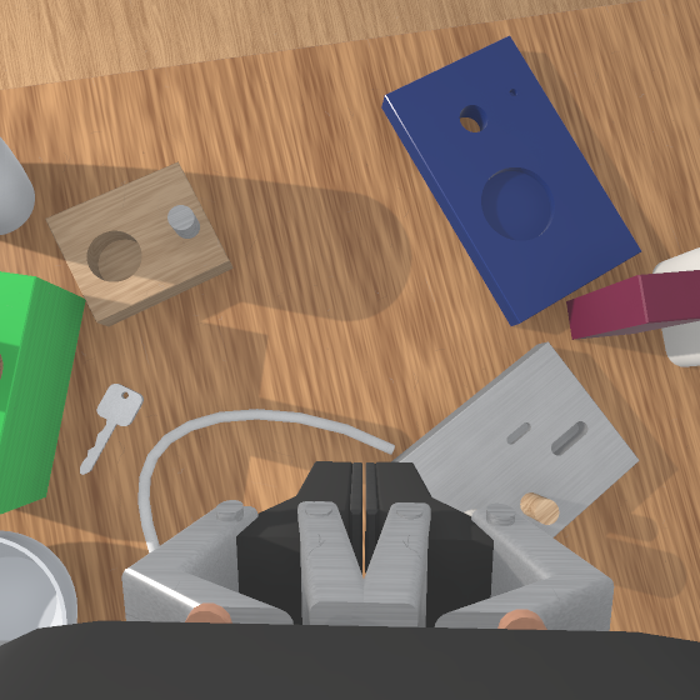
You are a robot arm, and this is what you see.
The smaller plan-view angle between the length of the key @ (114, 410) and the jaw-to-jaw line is 64°.
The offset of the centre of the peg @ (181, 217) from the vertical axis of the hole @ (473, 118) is 7.6 inches.
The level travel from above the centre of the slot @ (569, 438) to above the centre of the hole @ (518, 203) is 5.9 inches.
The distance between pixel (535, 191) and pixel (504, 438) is 6.3 inches.
